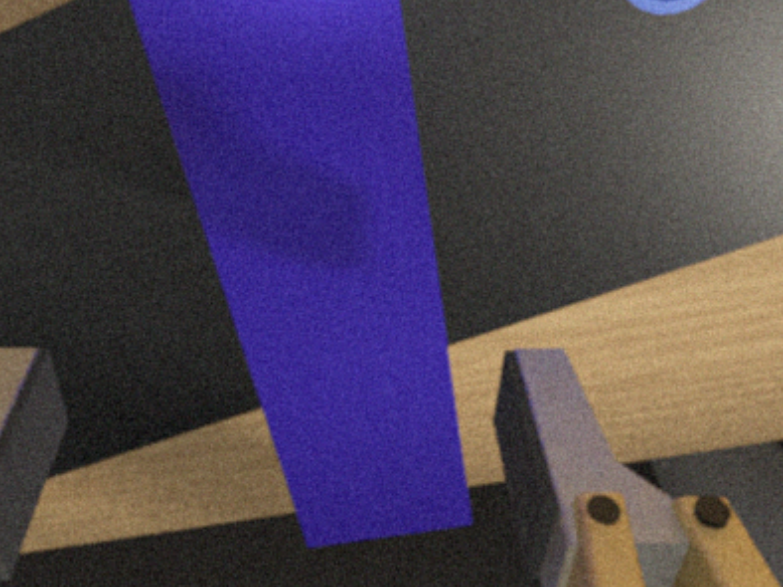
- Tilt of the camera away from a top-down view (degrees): 38
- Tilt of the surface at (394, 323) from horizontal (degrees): 0
